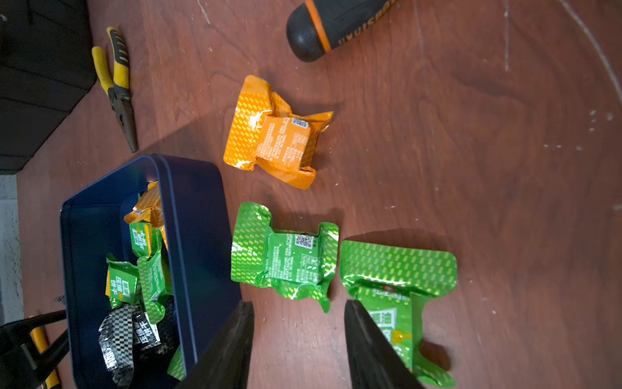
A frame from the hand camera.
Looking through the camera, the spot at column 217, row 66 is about 8.5 inches away.
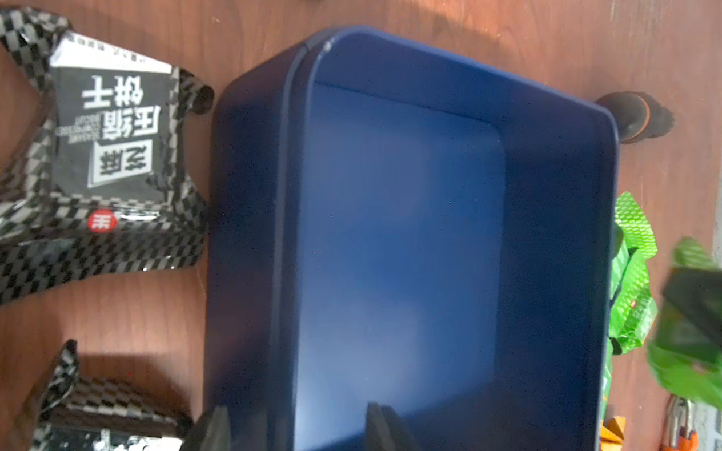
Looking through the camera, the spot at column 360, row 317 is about 7.3 inches away.
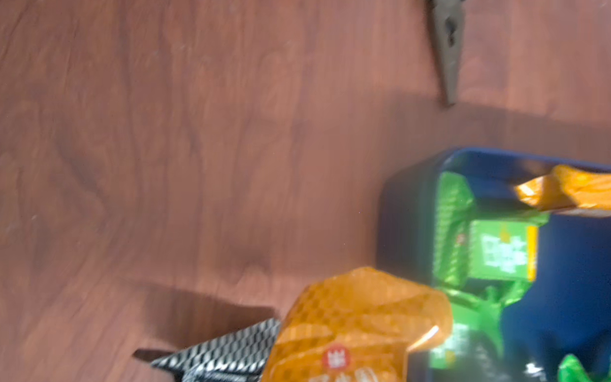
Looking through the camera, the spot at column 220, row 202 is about 7.3 inches away.
